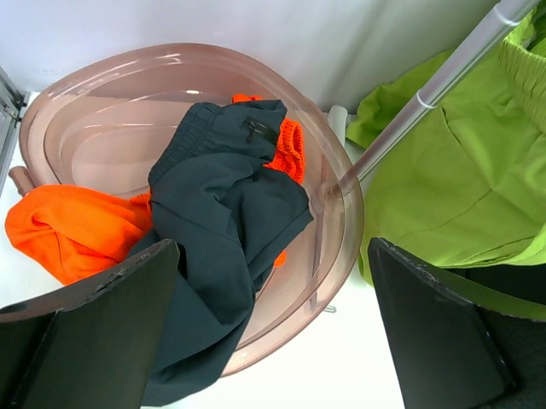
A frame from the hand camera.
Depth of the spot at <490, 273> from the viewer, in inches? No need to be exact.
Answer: 17 in
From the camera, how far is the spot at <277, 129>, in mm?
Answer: 427 mm
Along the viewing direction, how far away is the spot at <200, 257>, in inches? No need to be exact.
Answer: 14 in
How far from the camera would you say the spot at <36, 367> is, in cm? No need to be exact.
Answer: 6 cm
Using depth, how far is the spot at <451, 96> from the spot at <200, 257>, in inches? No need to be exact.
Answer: 12 in
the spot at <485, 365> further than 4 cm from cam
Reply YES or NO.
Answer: YES
